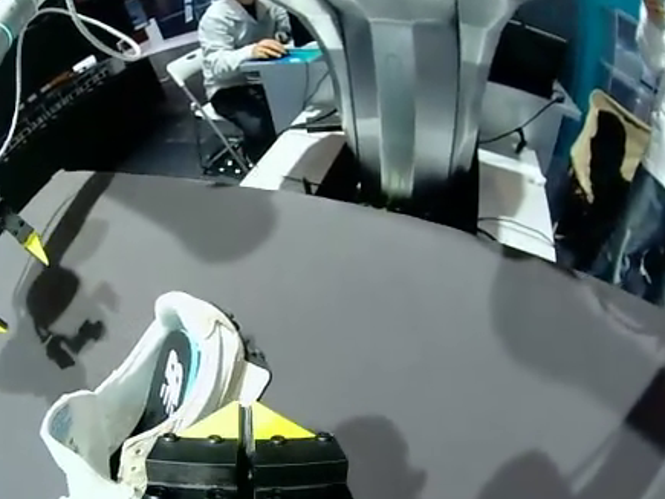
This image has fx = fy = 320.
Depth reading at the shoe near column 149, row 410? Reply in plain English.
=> The camera is separated from the shoe near column 149, row 410 by 22.1 centimeters.
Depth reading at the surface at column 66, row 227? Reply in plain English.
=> The camera is separated from the surface at column 66, row 227 by 48.4 centimeters.
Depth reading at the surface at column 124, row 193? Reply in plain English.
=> The camera is separated from the surface at column 124, row 193 by 52.2 centimeters.
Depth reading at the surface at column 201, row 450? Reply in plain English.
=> The camera is separated from the surface at column 201, row 450 by 6.9 centimeters.
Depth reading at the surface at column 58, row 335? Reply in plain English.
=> The camera is separated from the surface at column 58, row 335 by 31.9 centimeters.
